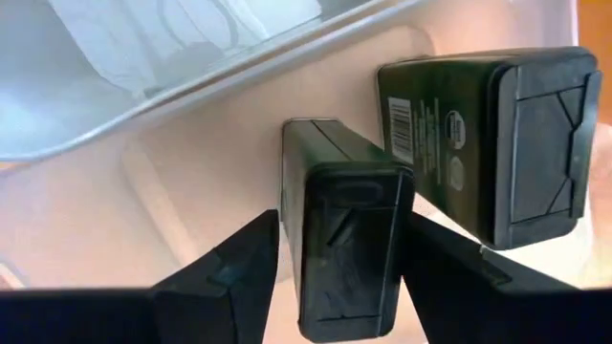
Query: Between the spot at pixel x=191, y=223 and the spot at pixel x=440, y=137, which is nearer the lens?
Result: spot at pixel x=440, y=137
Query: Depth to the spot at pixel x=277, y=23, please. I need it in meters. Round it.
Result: 0.14
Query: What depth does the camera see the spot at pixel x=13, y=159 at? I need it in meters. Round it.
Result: 0.14
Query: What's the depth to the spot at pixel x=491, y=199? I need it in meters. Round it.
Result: 0.09
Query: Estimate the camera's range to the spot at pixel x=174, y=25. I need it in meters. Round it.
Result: 0.13
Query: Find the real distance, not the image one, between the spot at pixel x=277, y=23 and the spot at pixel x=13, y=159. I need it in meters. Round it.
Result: 0.14
